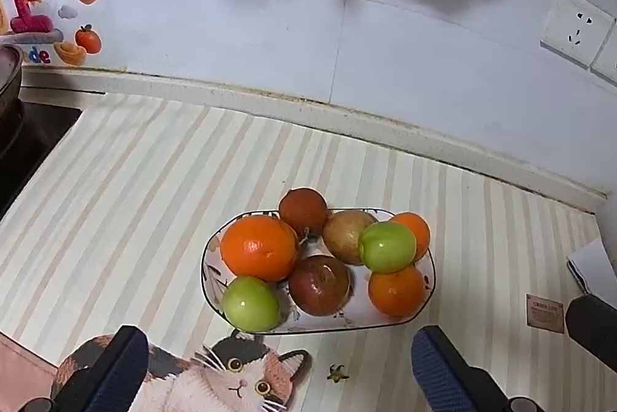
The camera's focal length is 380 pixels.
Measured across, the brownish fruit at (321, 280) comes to 6.4 centimeters.
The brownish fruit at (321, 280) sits 37.9 centimeters from the camera.
